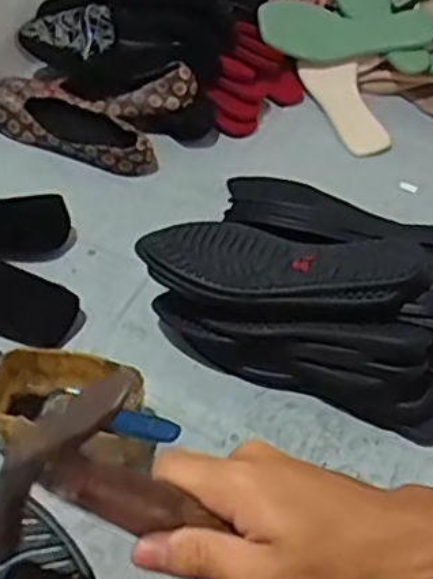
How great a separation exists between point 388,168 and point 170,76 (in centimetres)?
29.8

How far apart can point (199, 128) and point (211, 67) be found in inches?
3.38

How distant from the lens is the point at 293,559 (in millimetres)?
337

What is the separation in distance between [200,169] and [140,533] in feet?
2.141

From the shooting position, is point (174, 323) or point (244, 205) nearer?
point (174, 323)

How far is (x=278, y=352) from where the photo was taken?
70.4 cm

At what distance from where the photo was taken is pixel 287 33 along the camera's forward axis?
1.012 meters

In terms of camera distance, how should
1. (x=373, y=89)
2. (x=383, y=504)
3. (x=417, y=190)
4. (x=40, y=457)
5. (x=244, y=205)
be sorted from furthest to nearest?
(x=373, y=89) → (x=417, y=190) → (x=244, y=205) → (x=383, y=504) → (x=40, y=457)

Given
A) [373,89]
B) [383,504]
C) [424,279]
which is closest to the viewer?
[383,504]

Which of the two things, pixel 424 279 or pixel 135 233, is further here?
pixel 135 233

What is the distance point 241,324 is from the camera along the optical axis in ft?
2.288

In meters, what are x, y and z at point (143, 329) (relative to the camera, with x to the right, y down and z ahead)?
(-0.073, 0.039, 0.785)

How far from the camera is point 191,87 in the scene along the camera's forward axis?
36.86 inches

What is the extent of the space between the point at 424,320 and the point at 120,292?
322 millimetres

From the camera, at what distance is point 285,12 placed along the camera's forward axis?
100.9 cm

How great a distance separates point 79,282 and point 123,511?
482 mm

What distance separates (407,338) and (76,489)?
391 mm

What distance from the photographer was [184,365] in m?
0.761

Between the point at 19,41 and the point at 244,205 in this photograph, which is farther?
the point at 19,41

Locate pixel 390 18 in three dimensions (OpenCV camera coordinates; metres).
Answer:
(0.238, -0.371, 1.038)

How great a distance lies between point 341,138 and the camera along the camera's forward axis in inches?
39.76

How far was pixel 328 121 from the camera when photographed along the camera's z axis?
1.019m

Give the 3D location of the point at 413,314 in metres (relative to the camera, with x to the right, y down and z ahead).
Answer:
(0.168, 0.021, 0.660)
